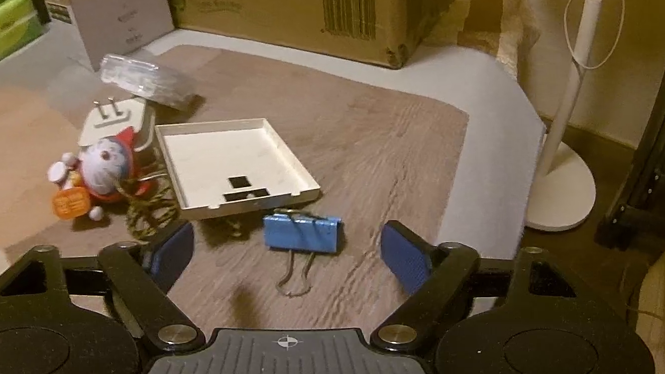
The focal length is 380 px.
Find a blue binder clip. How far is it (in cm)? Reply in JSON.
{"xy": [302, 231], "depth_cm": 19.4}
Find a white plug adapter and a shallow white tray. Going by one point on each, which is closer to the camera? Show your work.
White plug adapter: pixel (113, 123), depth: about 27.2 cm
Shallow white tray: pixel (232, 164), depth: about 24.3 cm
Compare the depths: 24.3 < 27.2
Answer: shallow white tray
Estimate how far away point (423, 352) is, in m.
0.056
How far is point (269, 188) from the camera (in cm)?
22.8
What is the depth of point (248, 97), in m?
0.331
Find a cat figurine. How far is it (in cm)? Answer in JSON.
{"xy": [101, 172], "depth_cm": 22.0}
